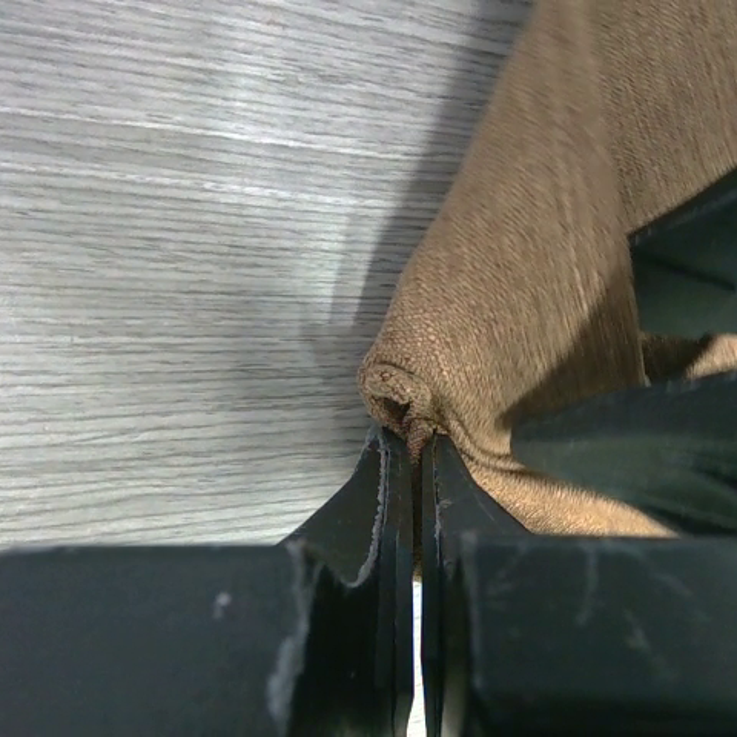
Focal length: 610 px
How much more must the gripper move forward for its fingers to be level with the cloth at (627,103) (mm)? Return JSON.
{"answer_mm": 69}
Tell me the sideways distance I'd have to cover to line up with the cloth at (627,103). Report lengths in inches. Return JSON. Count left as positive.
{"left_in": -2.2}
